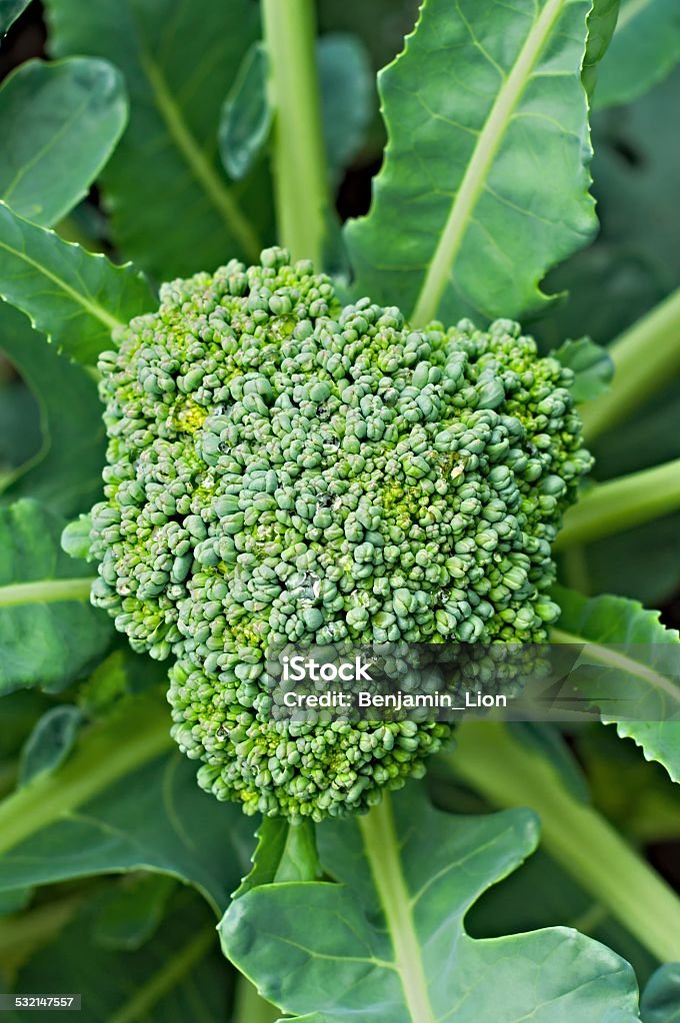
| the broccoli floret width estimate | 5 inches. |
